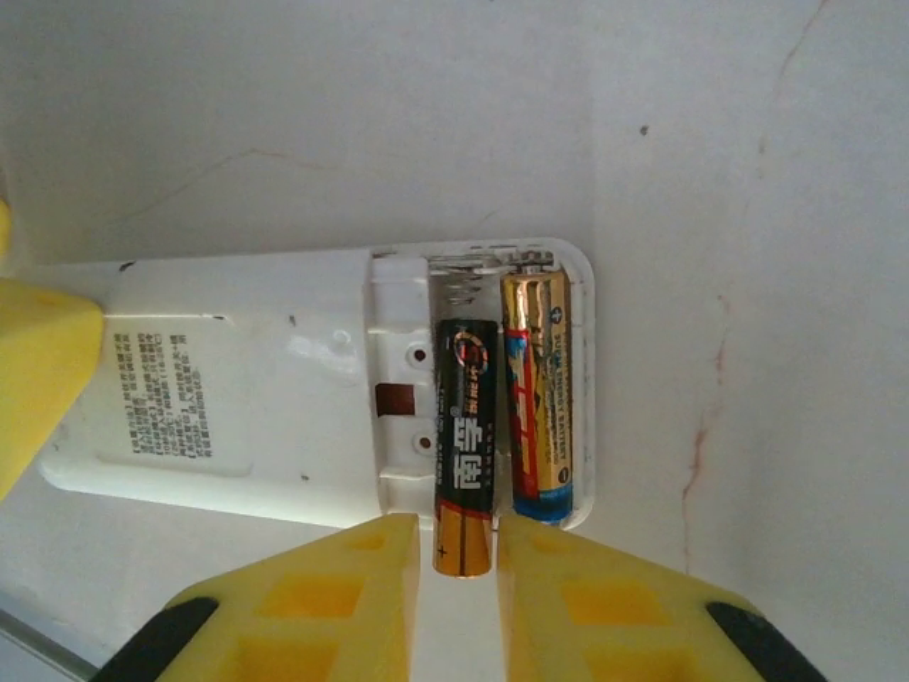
Sideways move to line up with the white remote control, please. (in mm) No need to be exact. Just the number. Use signs: + is right. -> -40
Move the end effector until it points at the gold-and-blue battery at 541,397 — how far in each direction, sideways and vertical in mm? No need to be exact. Just the number. Count right and up as positive. -> 13, 23
How far does the TCP still need to travel forward to reach the level of the black-and-gold battery at 465,426 in mm? No need to be exact. Just the number. -> 8
How much more must the gripper move forward for its fingers to be level with the gold-and-blue battery at 541,397 in mm? No need to be exact. Just the number. -> 8
For a straight-on approach to the black-and-gold battery at 465,426, what lateral and vertical repositioning does the gripper need first in mm? No need to be exact. Just the number. Count right and up as positive. -> 1, 18
how much up/down does the arm need to go, in the gripper frame, to face the white remote control straight on
(in mm) No need to be exact. Just the number. Positive means up. -> 17
